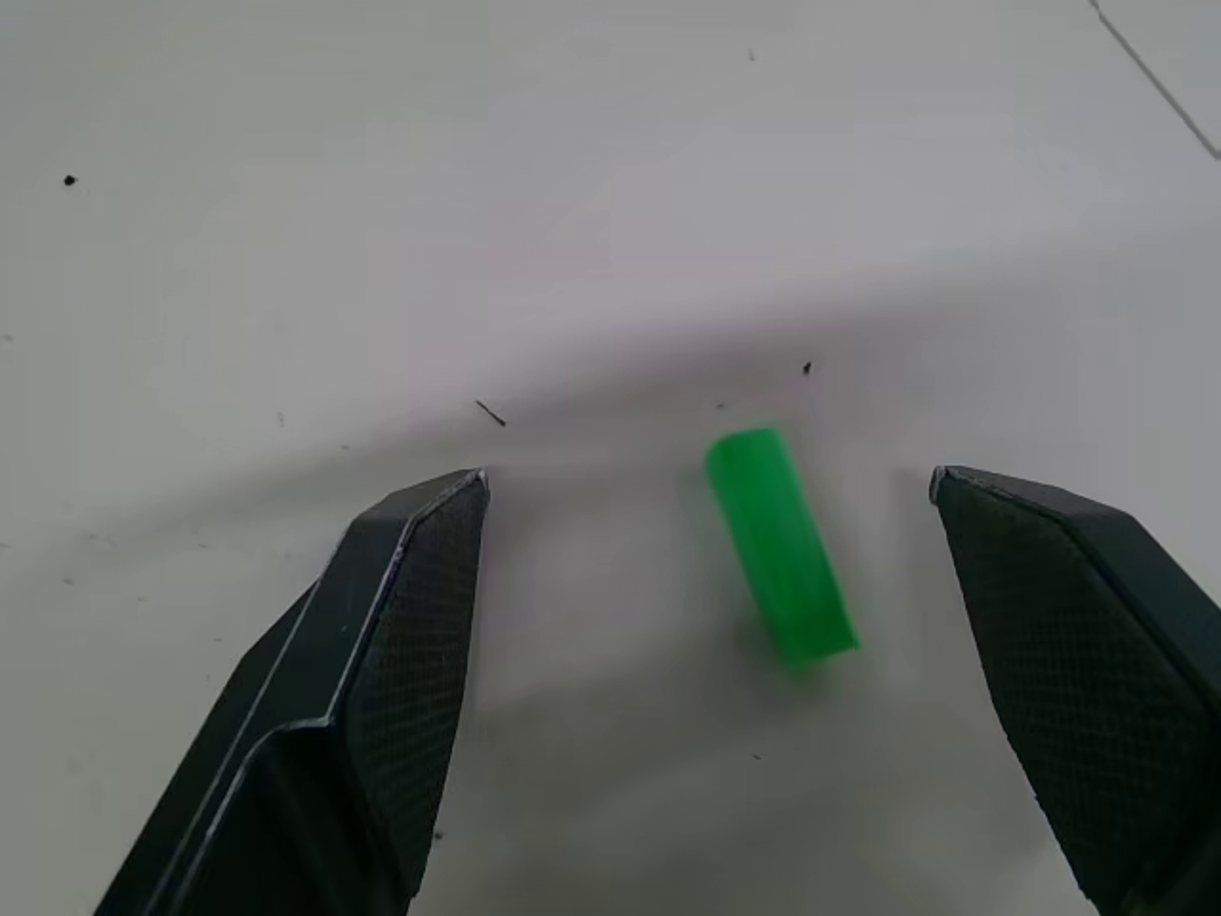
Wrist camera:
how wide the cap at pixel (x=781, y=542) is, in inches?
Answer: ~0.5 in
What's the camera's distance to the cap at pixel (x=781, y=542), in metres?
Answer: ~0.106 m
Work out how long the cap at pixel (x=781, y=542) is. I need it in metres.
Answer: ~0.034 m
